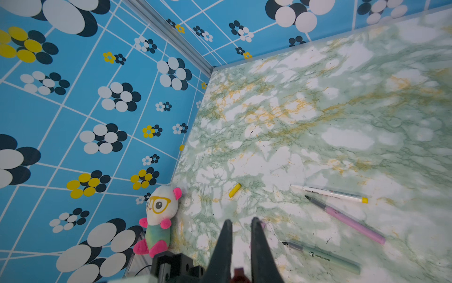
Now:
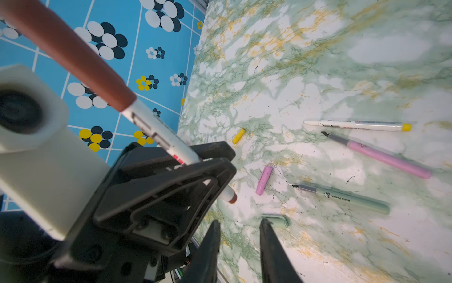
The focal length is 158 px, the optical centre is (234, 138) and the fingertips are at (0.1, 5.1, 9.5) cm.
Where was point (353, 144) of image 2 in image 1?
[329, 209]
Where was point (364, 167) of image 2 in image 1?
[339, 230]
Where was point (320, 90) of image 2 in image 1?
[302, 160]
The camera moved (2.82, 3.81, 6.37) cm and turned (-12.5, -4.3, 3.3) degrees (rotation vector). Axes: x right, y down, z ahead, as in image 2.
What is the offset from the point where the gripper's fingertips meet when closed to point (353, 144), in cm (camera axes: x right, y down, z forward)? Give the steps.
Match in image 1: (329, 209)
Lens distortion: small, but non-square pixels can throw off triangulation
Depth by eye: about 22.2 cm
Right of the camera = (x - centre x) * depth / focal length = (353 - 234) * 22.2 / 158 = 16.7 cm
Down from the camera = (y - centre y) * depth / focal length = (144 - 138) * 22.2 / 158 = 0.8 cm
From the fingertips = (right, down, depth) - fingertips = (16.7, 0.8, 22.2) - (0.1, 5.1, 9.5) = (16.6, -4.3, 12.7) cm
Between the fingers? no
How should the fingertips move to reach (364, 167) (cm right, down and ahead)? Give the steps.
Match in image 1: (339, 230)
Lens distortion: small, but non-square pixels can throw off triangulation
Depth by eye: about 21.6 cm
Right of the camera: about 17.8 cm
Down from the camera: about 3.7 cm
From the fingertips = (right, down, depth) - fingertips = (17.8, 3.7, 21.6) - (0.1, 5.1, 9.5) = (17.7, -1.4, 12.1) cm
Between the fingers? no
